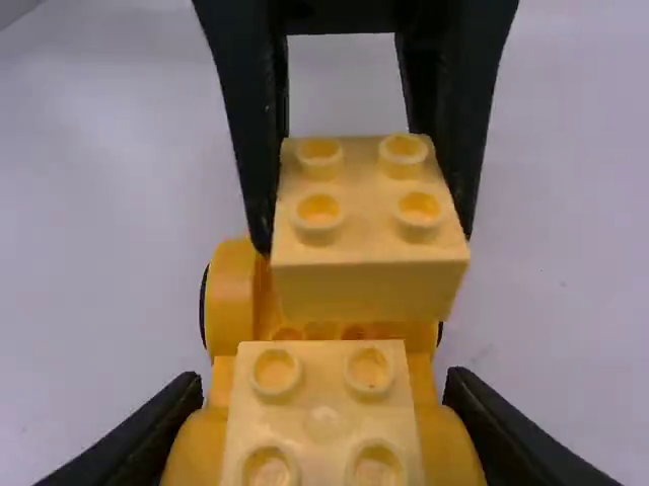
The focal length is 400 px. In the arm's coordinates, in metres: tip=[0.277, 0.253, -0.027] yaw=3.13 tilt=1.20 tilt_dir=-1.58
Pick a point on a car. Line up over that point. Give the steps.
Car: at (232, 299)
Where the gripper would land: (328, 393)
Error right in the image ≈ -0.022 m
Error up in the image ≈ 0.015 m
Image right, in the arm's axes = (cos(yaw), sin(yaw)) = (cos(3.13), sin(3.13)) = (-1.000, 0.012)
Image up, in the arm's axes = (-sin(yaw), cos(yaw)) = (-0.012, -1.000)
Move = error right × image right + error up × image up = -0.022 × (-1.000, 0.012) + 0.015 × (-0.012, -1.000) = (0.022, -0.015) m
New position = tip + move = (0.277, 0.253) + (0.022, -0.015) = (0.299, 0.238) m
Distance to move = √(0.022² + (-0.015)²) = 0.027 m
Lined up to begin with (within 0.02 m)? 0.027 ≥ 0.02, so no
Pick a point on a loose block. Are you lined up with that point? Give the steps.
Loose block: at (371, 289)
Where the gripper would land: (328, 393)
Error right in the image ≈ 0.008 m
Error up in the image ≈ 0.004 m
Image right, in the arm's axes = (cos(yaw), sin(yaw)) = (cos(3.13), sin(3.13)) = (-1.000, 0.012)
Image up, in the arm's axes = (-sin(yaw), cos(yaw)) = (-0.012, -1.000)
Move = error right × image right + error up × image up = 0.008 × (-1.000, 0.012) + 0.004 × (-0.012, -1.000) = (-0.008, -0.004) m
New position = tip + move = (0.277, 0.253) + (-0.008, -0.004) = (0.269, 0.249) m
Distance to move = √((-0.008)² + (-0.004)²) = 0.009 m
Lined up (within 0.02 m)? 0.009 < 0.02, so yes
